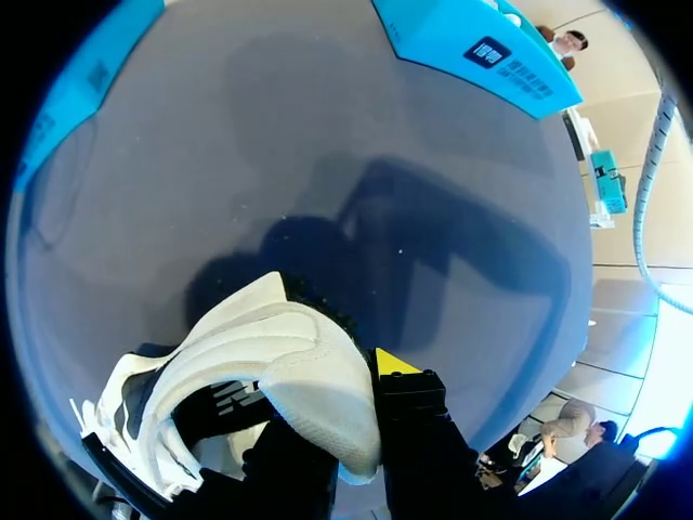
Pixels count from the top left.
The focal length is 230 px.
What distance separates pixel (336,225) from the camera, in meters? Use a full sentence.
Pixel (336,225) is at a depth of 0.182 meters.

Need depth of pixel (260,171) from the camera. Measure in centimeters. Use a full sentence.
The camera is separated from pixel (260,171) by 16.0 centimeters.

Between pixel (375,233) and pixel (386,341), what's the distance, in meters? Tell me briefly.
Straight-line distance, pixel (375,233) to pixel (386,341): 0.098 meters.

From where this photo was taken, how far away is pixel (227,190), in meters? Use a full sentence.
In camera coordinates, pixel (227,190) has a depth of 0.152 meters.

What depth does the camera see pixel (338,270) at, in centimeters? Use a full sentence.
The distance from the camera to pixel (338,270) is 18.4 centimeters.

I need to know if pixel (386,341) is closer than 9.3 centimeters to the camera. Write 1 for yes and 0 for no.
0

